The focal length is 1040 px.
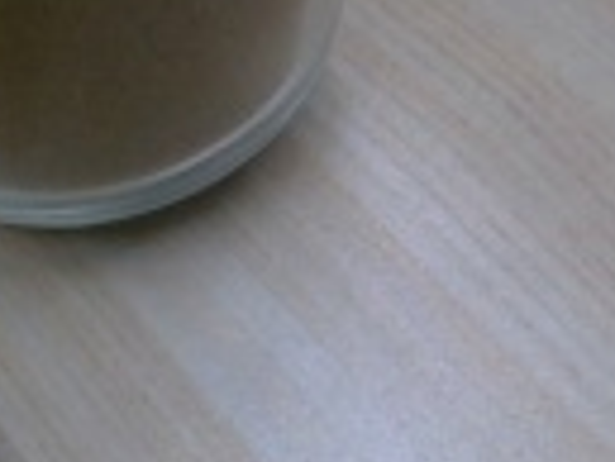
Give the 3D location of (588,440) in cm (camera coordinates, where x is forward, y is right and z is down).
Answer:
(11.7, 3.1, 2.4)

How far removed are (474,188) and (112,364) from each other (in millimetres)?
51

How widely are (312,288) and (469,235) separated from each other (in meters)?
0.021

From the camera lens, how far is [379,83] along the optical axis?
0.144m

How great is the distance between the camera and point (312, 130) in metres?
0.140

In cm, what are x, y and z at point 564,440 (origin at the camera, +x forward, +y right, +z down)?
(11.6, 2.9, 2.4)

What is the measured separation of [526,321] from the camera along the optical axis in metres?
0.125

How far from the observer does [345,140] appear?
0.455ft

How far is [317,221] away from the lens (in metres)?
0.131

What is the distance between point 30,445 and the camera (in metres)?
0.112

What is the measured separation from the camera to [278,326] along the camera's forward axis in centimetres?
12.2

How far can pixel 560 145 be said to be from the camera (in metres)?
0.140

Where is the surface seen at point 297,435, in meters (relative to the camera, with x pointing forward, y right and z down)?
(0.115, -0.001, 0.023)

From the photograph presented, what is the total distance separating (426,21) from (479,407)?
5.9 centimetres

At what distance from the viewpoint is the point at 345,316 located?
0.403 feet
